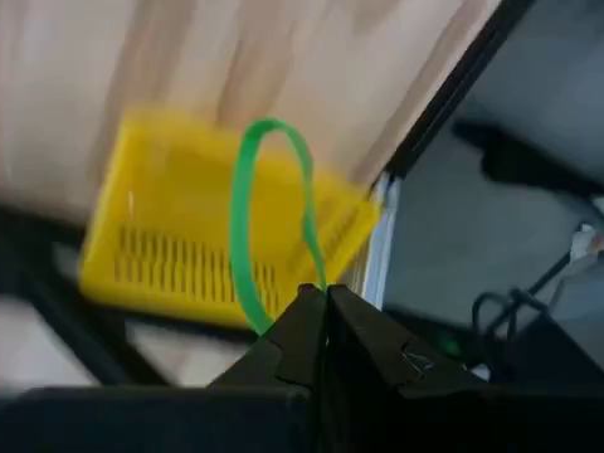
Query: When you look at this photo, can you tell me which of the two, the spot at 201,61 or the spot at 296,354, is positioned farther away from the camera that took it? Return JSON.
Result: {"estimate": "spot at 201,61"}
Query: What's the 3D distance the spot at 121,222 to the spot at 160,91 (centimeters)? Return JSON.
Result: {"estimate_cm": 8.6}
Query: How far from the camera would you say the spot at 96,194 is (centimeters)? Return JSON.
Result: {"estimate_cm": 26.3}
Query: Is the spot at 439,179 farther from the camera than the spot at 121,222, or is it the other way around? Return JSON.
Result: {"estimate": "spot at 439,179"}
Query: Tell me how far into the scene the spot at 127,72 sits, measured from the camera. (in centimeters) Return JSON.
Result: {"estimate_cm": 22.5}
Query: Not the pixel distance, the real one: how far is the spot at 439,179 from the spot at 96,194 (centimeters)? Return JSON.
Result: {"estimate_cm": 25.5}
Query: Let me know the depth of the spot at 160,91. (in centimeters) Return JSON.
Result: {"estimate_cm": 23.5}
Query: Could you work out the distance between the spot at 296,354 and the spot at 127,72 (centimeters)? Return JSON.
Result: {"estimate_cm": 21.4}
